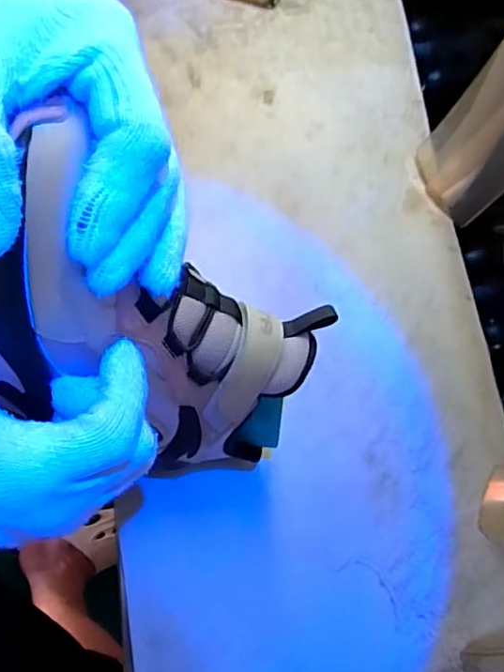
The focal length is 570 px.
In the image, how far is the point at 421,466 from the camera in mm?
429

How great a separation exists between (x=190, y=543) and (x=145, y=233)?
0.752 ft

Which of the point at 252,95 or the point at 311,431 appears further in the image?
the point at 252,95

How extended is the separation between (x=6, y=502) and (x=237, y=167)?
37.8 cm

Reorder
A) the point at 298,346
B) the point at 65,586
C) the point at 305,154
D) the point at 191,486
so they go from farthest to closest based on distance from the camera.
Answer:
the point at 65,586 > the point at 305,154 > the point at 191,486 > the point at 298,346

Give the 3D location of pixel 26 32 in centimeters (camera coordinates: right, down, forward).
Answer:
(-8.2, -10.5, 22.0)

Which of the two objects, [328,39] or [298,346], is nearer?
[298,346]

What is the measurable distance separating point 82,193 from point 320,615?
12.15 inches

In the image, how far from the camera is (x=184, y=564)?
374mm

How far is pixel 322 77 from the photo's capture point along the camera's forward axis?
58.2cm

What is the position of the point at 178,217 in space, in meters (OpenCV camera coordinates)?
(-0.035, -0.052, 0.278)

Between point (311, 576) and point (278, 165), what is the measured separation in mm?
345

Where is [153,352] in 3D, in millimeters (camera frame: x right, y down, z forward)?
(-51, 10, 290)

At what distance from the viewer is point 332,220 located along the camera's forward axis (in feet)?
1.701

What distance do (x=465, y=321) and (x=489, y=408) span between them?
0.249ft

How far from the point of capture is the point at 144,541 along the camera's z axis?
14.74 inches

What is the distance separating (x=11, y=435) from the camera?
230 mm

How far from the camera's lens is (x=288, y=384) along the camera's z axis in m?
0.323

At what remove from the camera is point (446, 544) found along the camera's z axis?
405 millimetres

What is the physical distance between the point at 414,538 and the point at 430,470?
0.052 m

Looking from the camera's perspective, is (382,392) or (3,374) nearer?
(3,374)

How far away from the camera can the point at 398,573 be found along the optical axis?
15.42 inches

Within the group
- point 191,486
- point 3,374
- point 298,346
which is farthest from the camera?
point 191,486
